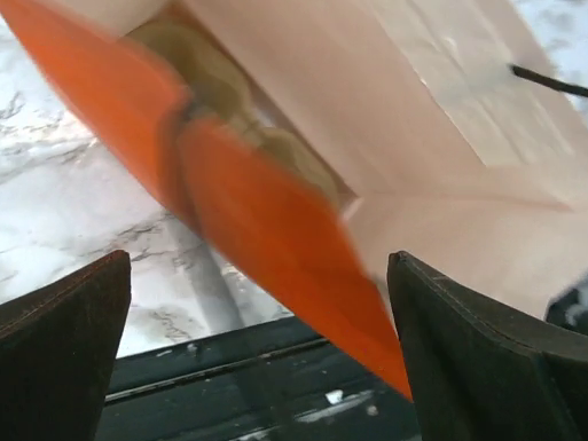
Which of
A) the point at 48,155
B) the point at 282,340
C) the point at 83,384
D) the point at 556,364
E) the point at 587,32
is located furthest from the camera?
the point at 587,32

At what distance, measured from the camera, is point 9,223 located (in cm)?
32.7

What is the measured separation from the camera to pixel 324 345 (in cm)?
43.2

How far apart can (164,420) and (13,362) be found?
0.340 metres

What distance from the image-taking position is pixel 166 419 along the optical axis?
1.259ft

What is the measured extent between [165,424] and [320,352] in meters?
0.151

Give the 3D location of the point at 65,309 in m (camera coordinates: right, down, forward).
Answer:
(-0.052, 0.021, 0.101)

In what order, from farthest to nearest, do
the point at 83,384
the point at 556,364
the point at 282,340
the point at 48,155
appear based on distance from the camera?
the point at 282,340, the point at 48,155, the point at 83,384, the point at 556,364

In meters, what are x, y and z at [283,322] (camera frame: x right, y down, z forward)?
(-0.010, 0.093, 0.415)

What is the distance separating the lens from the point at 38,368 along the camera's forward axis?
0.090 metres

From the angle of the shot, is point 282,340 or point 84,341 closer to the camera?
point 84,341

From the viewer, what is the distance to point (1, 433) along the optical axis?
7.9cm

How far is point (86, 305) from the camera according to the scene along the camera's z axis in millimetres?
112

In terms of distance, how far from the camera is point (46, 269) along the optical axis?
339 millimetres

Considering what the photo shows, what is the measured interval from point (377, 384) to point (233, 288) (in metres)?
0.182

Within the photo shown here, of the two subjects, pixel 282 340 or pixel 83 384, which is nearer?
pixel 83 384

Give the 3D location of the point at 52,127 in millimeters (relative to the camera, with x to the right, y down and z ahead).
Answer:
(-184, -71, 331)

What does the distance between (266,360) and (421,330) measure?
12.43 inches

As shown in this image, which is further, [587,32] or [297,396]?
[587,32]

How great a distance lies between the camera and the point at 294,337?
16.53 inches

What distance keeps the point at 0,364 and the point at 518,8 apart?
554mm

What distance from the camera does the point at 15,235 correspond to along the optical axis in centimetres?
32.9

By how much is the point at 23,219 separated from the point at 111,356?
254 mm
